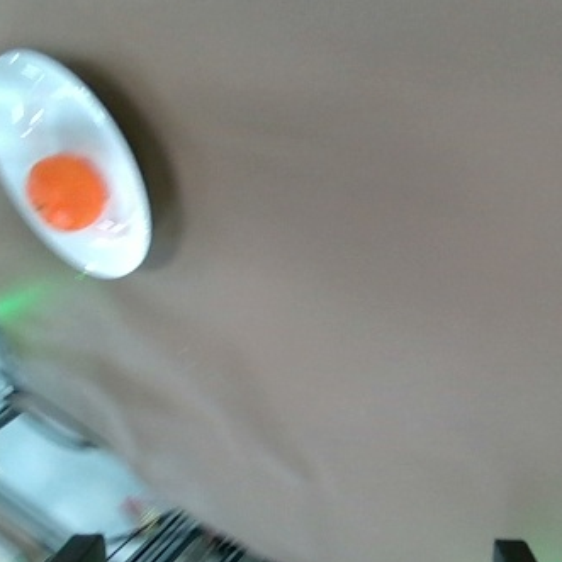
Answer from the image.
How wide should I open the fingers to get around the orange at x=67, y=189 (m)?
Around 0.074 meters, I'd say.

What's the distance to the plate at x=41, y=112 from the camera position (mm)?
The depth is 636 millimeters.

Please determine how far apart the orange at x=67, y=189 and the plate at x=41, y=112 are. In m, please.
My estimate is 0.087 meters.

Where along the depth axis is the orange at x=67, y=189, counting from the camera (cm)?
It's about 61.8 centimeters away.

